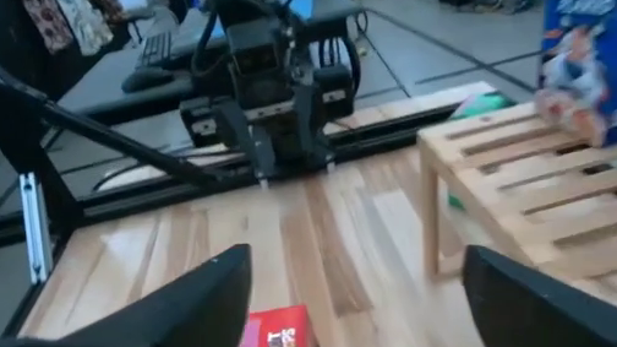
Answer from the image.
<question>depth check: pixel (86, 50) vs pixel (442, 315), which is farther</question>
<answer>Pixel (86, 50).</answer>
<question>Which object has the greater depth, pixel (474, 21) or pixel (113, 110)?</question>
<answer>Pixel (474, 21).</answer>
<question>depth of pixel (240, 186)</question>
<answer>65.7 cm.</answer>
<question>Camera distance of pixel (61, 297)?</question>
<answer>51.5 cm.</answer>
